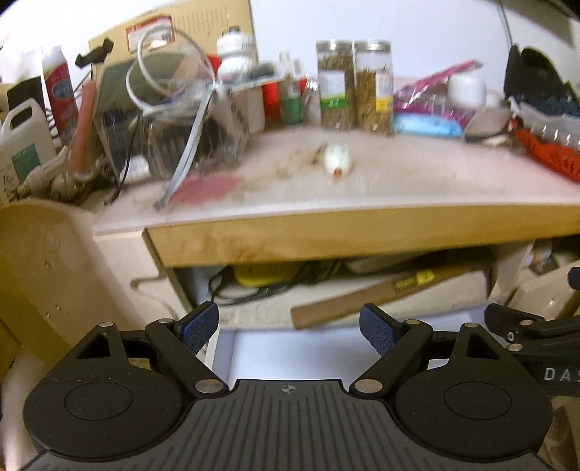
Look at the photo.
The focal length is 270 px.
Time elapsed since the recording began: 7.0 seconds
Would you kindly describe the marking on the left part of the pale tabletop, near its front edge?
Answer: A faded reddish-pink patch
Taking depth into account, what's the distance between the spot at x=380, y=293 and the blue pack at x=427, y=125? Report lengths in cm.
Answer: 28.0
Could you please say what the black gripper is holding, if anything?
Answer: Nothing, it is empty
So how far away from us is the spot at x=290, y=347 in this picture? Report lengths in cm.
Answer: 39.6
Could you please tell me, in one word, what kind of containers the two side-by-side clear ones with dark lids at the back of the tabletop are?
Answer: Jars
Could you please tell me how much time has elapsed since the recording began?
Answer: 7.0 seconds
